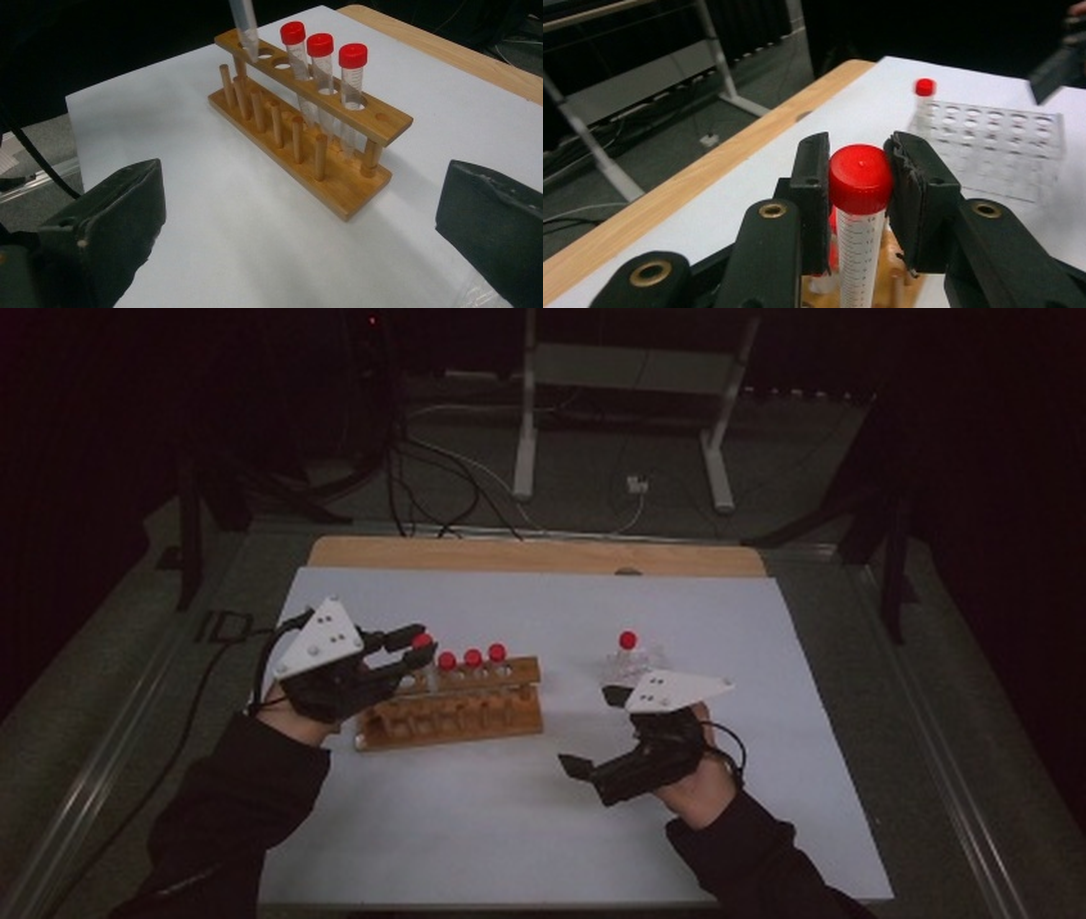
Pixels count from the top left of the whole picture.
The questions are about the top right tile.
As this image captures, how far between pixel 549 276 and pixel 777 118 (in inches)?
15.01

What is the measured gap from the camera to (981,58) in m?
1.04

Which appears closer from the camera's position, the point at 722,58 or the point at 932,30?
the point at 932,30

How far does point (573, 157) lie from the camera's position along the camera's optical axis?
172.1 centimetres

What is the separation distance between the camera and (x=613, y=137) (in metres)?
1.77

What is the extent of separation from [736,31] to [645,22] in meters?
0.64

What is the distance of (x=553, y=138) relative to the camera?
1.79 metres

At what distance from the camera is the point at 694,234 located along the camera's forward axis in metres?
0.39

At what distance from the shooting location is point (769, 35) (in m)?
2.55

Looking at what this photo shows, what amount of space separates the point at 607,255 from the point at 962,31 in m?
1.13

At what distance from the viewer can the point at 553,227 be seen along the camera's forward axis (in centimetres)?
137.2

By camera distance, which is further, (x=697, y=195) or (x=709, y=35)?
(x=709, y=35)

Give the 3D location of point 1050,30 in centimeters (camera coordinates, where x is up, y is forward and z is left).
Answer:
(33.7, 83.4, -64.1)

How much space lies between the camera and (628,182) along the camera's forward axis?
1.46 meters

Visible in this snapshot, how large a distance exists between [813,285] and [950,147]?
22.1cm

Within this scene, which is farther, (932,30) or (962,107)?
(932,30)

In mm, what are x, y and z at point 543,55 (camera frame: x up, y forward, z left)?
(474, 1594, 1299)
